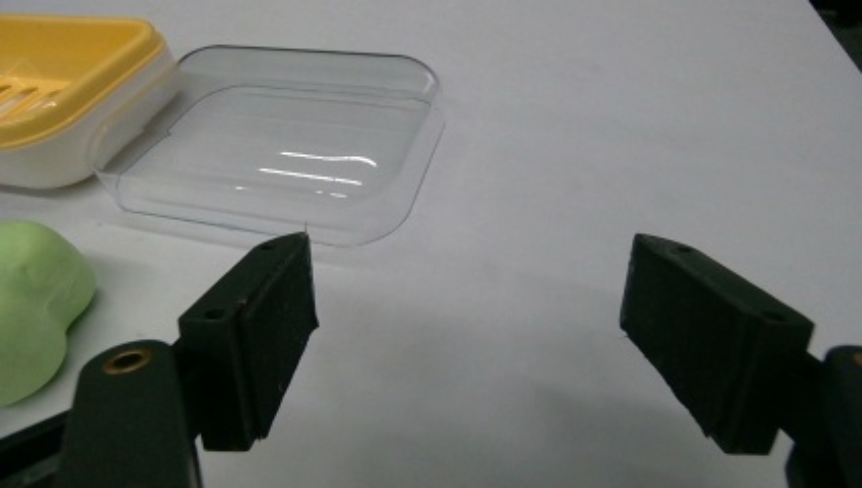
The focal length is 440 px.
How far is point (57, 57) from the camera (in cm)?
22.9
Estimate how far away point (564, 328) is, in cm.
13.2
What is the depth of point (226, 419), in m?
0.067
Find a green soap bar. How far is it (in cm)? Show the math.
Pixel: (45, 271)
Edges: (47, 228), (47, 381)
Span in the image = 381 − 228 = 153 px
Real span ≈ 4.4 cm
Distance = focal length × real span / span in the image = 440 × 4.4 / 153 = 12.7 cm
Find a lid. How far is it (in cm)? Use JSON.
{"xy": [285, 147], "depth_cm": 19.6}
